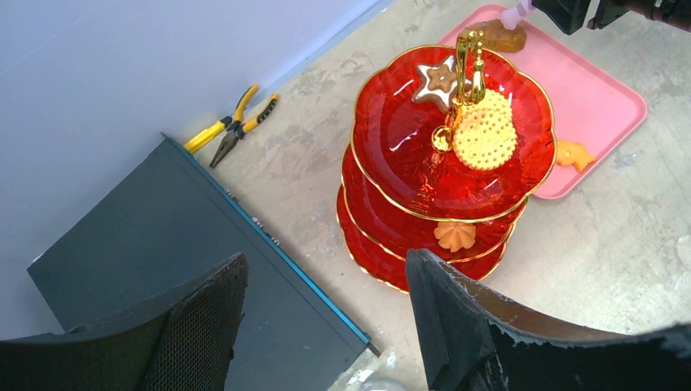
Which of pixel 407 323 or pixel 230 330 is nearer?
pixel 230 330

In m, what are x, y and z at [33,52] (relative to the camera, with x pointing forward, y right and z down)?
(0.391, -0.357, -0.165)

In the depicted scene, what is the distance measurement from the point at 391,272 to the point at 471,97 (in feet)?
0.93

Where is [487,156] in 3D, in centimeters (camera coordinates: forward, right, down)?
(27.2, 10.7, -3.3)

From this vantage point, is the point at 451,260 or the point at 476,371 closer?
the point at 476,371

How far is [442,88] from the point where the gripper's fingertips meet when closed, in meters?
0.17

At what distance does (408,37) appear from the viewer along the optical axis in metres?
0.60

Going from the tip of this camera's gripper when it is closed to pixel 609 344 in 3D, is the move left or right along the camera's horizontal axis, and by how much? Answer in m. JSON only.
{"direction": "right", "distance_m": 0.039}

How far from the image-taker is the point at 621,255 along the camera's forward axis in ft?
1.47

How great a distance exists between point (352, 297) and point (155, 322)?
0.42 meters

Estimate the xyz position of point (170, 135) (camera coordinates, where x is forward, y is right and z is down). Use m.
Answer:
(0.577, -0.299, -0.105)

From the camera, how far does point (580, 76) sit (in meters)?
0.53

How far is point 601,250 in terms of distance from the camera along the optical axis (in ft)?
1.49

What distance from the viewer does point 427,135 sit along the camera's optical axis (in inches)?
11.53

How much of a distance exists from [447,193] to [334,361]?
27.0cm

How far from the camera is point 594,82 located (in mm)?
524

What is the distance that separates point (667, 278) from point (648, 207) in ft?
0.30

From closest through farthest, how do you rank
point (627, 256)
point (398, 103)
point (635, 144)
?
1. point (398, 103)
2. point (627, 256)
3. point (635, 144)

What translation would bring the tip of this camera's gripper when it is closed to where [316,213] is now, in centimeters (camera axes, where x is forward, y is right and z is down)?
(38.0, -4.4, -0.4)

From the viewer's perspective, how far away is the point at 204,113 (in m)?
0.59

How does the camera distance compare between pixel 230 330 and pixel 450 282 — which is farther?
pixel 230 330

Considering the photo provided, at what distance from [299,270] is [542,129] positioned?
326 millimetres

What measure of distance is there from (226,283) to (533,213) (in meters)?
0.47

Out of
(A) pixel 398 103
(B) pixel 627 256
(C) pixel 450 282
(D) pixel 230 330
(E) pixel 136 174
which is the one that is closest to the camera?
(C) pixel 450 282

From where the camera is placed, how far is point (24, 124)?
17.04 inches

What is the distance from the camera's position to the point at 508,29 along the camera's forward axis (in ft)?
1.78

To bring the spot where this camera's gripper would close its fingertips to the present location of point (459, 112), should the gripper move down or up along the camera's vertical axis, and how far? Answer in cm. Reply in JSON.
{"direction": "up", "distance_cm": 8.9}
